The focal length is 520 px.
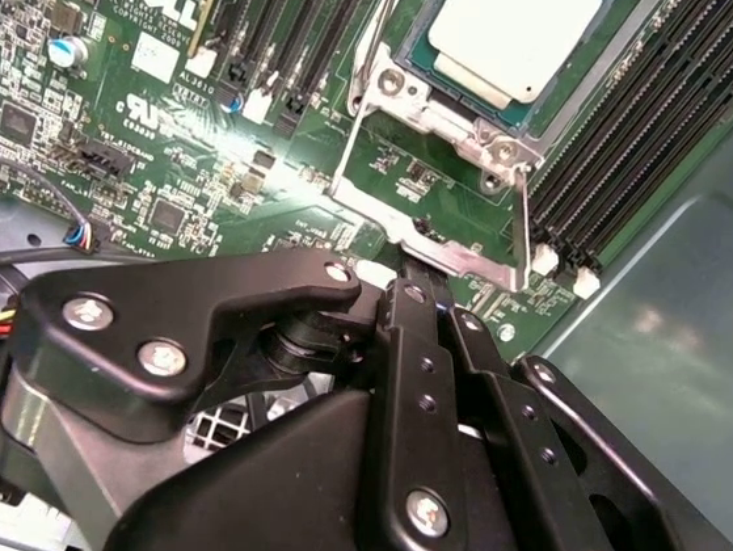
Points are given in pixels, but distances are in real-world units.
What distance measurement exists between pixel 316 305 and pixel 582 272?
0.126 meters

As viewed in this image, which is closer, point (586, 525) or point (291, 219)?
point (586, 525)

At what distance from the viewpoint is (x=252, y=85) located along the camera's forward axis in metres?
0.165

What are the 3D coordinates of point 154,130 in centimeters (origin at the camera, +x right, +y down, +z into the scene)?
(-7.6, -5.2, 18.6)

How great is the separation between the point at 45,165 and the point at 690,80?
0.230 m

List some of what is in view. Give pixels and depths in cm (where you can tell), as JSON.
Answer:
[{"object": "green motherboard", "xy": [180, 160], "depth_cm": 19.1}, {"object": "thin wire lever", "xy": [525, 224]}, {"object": "cpu", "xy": [514, 29], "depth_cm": 16.1}]

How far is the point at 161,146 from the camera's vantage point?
0.188 m

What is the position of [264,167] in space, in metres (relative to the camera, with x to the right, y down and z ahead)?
(-0.038, -0.040, 0.192)

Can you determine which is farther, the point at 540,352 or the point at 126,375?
the point at 540,352

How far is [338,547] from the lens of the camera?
6.2 cm

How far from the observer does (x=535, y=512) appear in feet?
0.244

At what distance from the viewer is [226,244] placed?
0.681ft

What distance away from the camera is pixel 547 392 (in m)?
0.116

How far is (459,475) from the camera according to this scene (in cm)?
7.4

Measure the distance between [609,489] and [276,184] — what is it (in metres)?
0.146

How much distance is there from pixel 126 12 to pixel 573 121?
0.502 ft

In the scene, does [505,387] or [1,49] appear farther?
[1,49]

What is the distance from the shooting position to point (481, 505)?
0.079m
